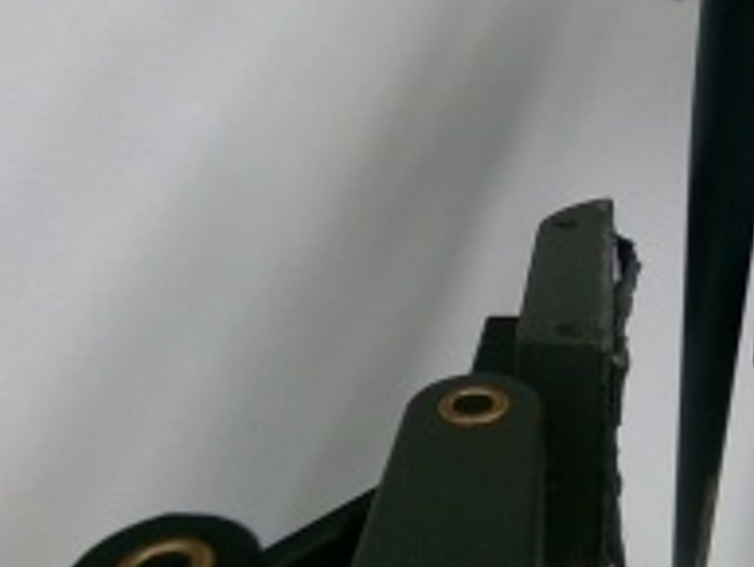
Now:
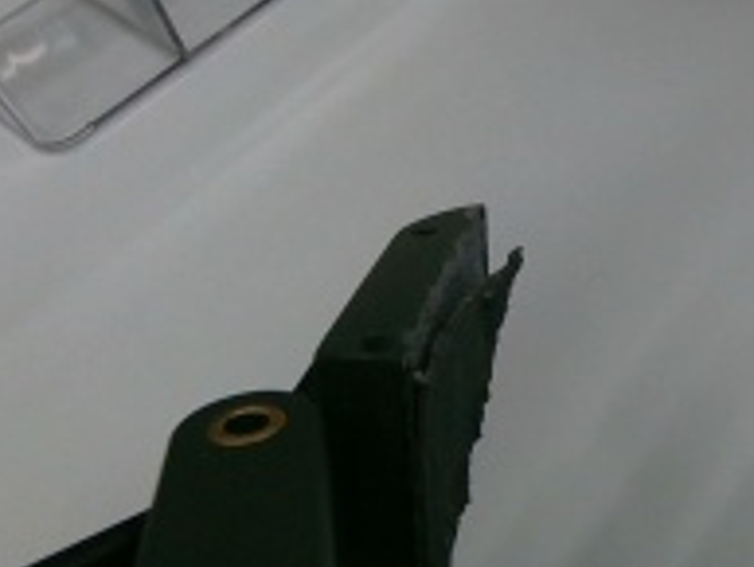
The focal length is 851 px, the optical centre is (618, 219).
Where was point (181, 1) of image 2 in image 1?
out of view
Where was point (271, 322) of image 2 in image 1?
out of view
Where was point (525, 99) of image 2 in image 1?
[2, 495]
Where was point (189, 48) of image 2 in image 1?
out of view
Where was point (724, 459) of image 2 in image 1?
out of view
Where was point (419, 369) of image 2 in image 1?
on the gripper
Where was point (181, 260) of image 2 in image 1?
out of view
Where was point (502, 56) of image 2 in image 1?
out of view
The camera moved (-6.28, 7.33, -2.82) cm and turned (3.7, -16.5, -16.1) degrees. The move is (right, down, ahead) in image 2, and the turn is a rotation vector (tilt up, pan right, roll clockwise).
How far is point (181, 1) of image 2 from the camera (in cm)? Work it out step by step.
In image 1: out of view, so can't triangulate
Depth by eye ≈ 23.0 cm
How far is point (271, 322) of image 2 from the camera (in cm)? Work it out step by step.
In image 1: out of view, so can't triangulate
Depth by eye ≈ 19.6 cm
